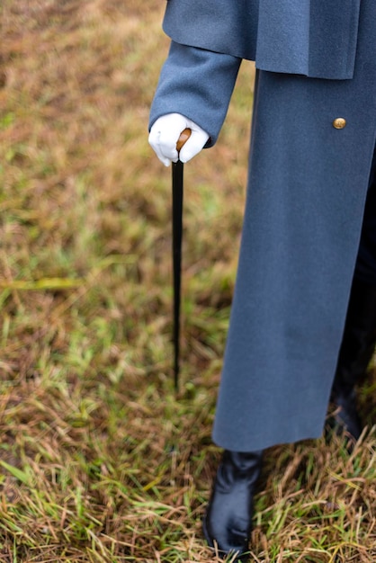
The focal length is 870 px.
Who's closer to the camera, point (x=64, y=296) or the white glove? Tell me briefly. Depth-wise, of point (x=64, y=296) and the white glove, the nearer is the white glove.
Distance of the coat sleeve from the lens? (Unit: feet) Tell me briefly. The coat sleeve sits 7.1 feet from the camera.
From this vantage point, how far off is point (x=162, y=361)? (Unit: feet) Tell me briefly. Seen from the camera, point (x=162, y=361) lies at a depth of 10.8 feet.
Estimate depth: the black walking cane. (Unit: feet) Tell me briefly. The estimated depth of the black walking cane from the camera is 8.8 feet.
